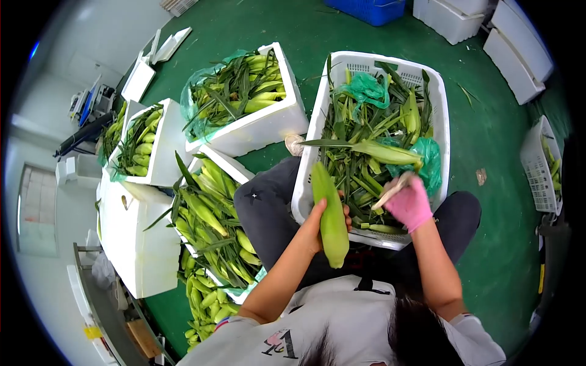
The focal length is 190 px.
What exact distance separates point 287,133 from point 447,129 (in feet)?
2.408

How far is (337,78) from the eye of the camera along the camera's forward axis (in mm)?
707

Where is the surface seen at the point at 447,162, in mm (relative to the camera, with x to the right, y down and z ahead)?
(499, -55, 437)

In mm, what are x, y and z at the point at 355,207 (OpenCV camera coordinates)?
(231, 95, 631)

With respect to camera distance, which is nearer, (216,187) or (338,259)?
(338,259)

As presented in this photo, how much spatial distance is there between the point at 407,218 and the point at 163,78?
8.516ft

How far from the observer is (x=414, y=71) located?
52.9cm

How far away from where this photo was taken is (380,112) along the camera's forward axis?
0.628 m

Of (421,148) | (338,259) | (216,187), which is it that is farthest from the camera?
(216,187)

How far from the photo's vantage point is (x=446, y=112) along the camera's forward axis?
44.8 centimetres

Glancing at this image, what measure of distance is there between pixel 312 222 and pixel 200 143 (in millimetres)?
695

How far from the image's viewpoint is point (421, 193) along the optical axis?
348mm

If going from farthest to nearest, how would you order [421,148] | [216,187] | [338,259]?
1. [216,187]
2. [421,148]
3. [338,259]

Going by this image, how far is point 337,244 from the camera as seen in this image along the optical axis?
36.1 cm

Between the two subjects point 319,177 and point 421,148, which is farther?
point 421,148

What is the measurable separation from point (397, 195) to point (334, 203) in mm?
204

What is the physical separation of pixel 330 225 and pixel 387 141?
401 millimetres

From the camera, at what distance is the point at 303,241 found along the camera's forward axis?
0.376 metres

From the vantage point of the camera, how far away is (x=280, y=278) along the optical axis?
1.168 feet

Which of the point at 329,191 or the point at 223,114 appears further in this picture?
the point at 223,114

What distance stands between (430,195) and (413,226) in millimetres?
216

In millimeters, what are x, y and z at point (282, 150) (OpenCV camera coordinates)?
(-45, -164, 1043)

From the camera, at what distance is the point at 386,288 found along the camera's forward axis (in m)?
0.318
